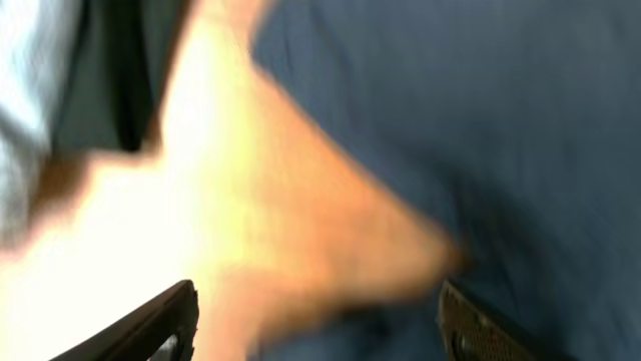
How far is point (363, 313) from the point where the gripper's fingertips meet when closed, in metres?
0.148

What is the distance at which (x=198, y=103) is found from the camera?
198 millimetres

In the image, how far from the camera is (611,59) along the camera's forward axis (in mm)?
214

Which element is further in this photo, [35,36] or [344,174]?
[344,174]

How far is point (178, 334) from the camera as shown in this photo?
0.083 metres

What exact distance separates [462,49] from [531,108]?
0.062 m

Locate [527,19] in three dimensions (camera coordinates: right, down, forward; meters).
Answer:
(0.132, -0.103, 0.206)

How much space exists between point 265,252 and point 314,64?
0.408 feet

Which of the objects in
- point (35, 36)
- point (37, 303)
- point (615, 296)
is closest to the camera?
point (35, 36)

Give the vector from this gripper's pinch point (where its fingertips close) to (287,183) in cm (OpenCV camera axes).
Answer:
(-2.0, -3.3, 11.5)

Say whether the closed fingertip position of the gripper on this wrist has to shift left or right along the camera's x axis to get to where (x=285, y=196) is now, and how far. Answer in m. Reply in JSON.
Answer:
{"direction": "left", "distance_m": 0.022}

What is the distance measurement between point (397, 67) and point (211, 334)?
21.6 centimetres

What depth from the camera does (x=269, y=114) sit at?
20.3cm

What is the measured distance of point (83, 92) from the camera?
16.5 cm

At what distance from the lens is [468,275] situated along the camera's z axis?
0.227m

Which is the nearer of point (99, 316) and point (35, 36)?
point (35, 36)

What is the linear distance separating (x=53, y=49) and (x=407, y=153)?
0.199 meters

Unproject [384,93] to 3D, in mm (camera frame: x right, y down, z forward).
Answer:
(40, -55, 206)

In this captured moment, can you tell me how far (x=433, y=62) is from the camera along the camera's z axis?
0.674ft

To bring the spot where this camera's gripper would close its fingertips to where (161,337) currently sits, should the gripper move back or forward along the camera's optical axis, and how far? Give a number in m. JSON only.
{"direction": "back", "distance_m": 0.021}

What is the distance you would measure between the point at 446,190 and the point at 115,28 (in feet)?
0.704

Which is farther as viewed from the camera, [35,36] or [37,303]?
[37,303]

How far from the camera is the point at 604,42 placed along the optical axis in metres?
0.212

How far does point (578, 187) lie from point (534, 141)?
4.8cm

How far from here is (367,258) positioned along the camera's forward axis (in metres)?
0.222

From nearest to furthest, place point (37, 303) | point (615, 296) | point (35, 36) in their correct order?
point (35, 36) → point (37, 303) → point (615, 296)

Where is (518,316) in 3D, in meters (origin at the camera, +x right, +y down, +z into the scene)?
(0.146, 0.100, 0.237)
